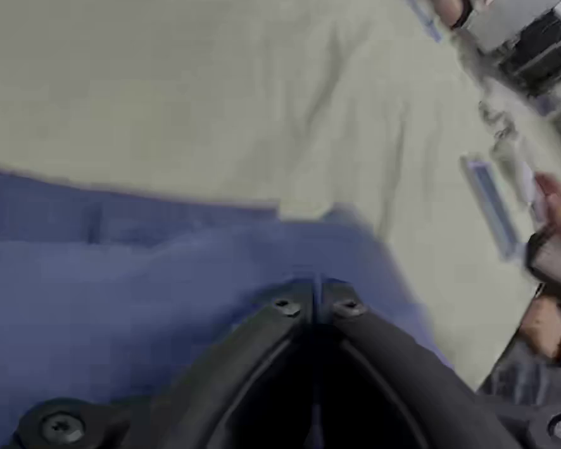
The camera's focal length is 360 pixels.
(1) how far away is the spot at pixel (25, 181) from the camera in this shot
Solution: about 11.9 centimetres
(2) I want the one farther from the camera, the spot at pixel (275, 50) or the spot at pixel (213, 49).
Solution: the spot at pixel (275, 50)
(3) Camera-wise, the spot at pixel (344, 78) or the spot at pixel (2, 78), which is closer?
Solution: the spot at pixel (2, 78)
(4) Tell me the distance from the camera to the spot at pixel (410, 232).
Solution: about 27.3 centimetres
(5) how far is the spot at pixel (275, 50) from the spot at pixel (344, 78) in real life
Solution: about 7.6 centimetres
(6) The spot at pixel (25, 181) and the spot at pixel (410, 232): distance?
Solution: about 25.3 centimetres
